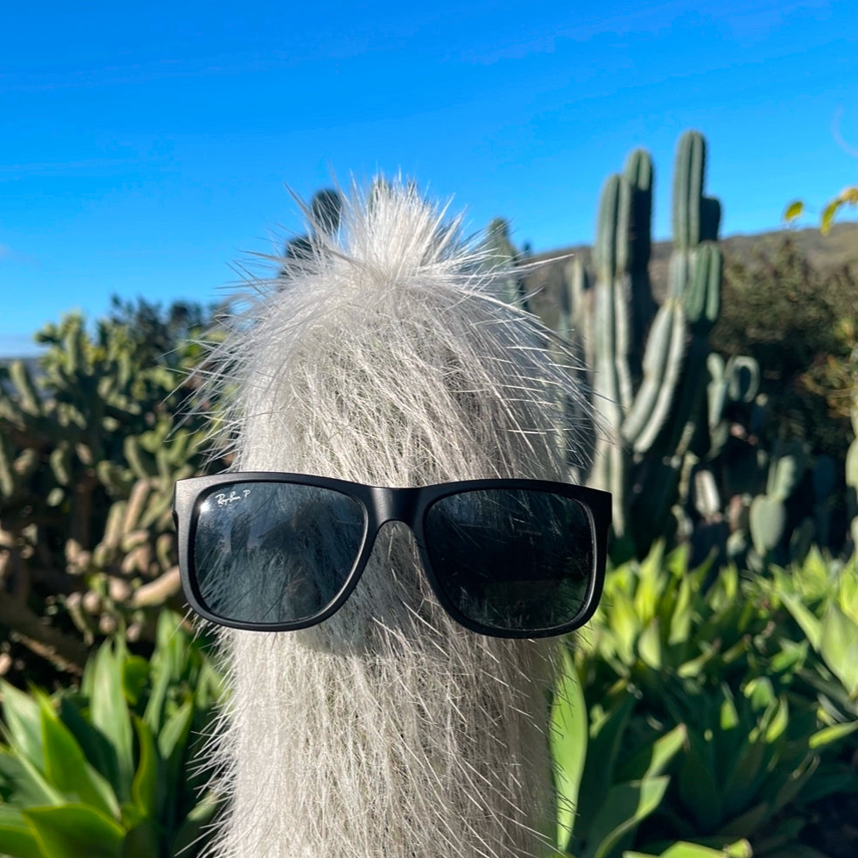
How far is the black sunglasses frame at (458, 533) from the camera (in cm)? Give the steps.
Edges: (177, 546), (605, 557)
True size ≈ 12.3 cm
Size in the image = √((605 - 177)² + (557 - 546)²) = 428 px
Focal length ≈ 950 px
Distance from the camera = focal length × true size / size in the image = 950 × 12.3 / 428 = 27.3 cm
